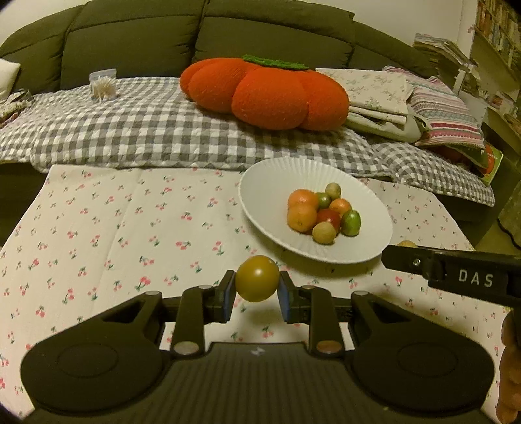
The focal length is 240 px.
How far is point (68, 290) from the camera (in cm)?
18.9
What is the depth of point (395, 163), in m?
0.511
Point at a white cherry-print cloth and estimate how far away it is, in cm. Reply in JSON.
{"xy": [114, 228], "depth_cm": 26.4}
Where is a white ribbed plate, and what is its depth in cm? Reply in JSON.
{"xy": [277, 183], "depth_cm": 35.2}
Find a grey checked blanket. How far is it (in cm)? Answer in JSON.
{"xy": [147, 124], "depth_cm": 36.5}
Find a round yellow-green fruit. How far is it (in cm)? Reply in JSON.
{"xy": [257, 279], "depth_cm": 13.9}
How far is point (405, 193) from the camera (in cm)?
42.7
